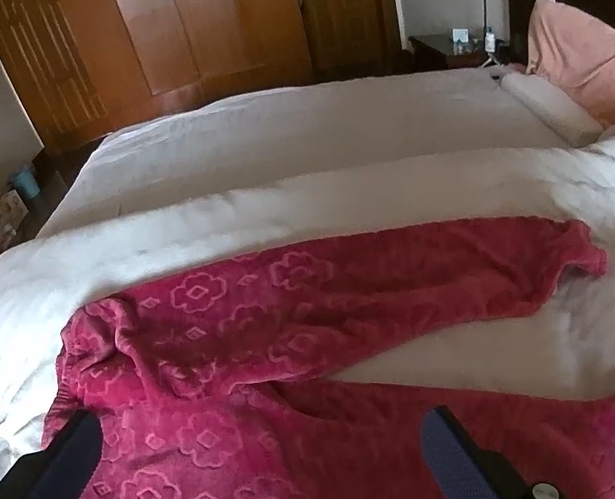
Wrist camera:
* **proximity winner the surface at (285,149) vs the surface at (362,403):** The surface at (362,403).
* **the surface at (42,89) observed depth:** 10.3 ft.
* **estimated 3D distance, the surface at (514,405) to the surface at (443,56):** 6.2 ft.
* **estimated 3D distance, the surface at (463,25) to the surface at (285,149):** 6.4 ft.
* **farther from lens, the surface at (443,56) or the surface at (514,405):** The surface at (443,56).
* **farther object (the surface at (554,398) | the surface at (463,25)):** The surface at (463,25).
